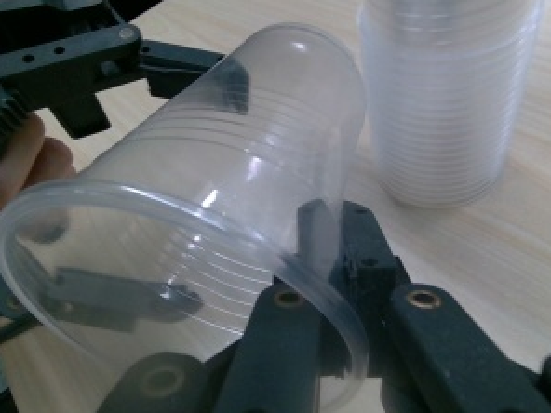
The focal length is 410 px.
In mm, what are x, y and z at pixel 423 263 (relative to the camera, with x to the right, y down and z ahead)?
(73, 28, 195)

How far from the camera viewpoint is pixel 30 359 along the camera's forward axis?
0.742 feet

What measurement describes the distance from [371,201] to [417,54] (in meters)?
0.094

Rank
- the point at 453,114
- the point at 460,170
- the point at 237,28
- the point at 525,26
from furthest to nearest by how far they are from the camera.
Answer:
1. the point at 237,28
2. the point at 460,170
3. the point at 453,114
4. the point at 525,26

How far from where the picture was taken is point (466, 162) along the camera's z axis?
7.34 inches

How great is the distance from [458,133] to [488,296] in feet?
0.245

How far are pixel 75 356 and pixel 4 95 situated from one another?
14.2 cm

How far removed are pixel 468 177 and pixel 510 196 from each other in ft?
0.101

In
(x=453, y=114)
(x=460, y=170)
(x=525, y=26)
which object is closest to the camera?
(x=525, y=26)

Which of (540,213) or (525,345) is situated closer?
(525,345)

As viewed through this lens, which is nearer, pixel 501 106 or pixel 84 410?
pixel 501 106

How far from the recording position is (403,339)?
2.57 inches

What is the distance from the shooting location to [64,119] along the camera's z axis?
6.58 inches

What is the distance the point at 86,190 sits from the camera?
0.247ft

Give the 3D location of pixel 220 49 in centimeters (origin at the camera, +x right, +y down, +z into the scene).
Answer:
(-5.0, -14.4, 37.4)

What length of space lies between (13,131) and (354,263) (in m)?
0.134

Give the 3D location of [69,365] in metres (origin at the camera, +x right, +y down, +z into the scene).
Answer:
(-0.108, 0.084, 0.217)

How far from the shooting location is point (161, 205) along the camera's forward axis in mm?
71

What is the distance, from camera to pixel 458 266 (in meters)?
0.189

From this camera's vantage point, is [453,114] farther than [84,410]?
No

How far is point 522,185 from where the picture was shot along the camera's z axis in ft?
0.675

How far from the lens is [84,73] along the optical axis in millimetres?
147

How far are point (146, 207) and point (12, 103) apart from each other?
0.343 ft
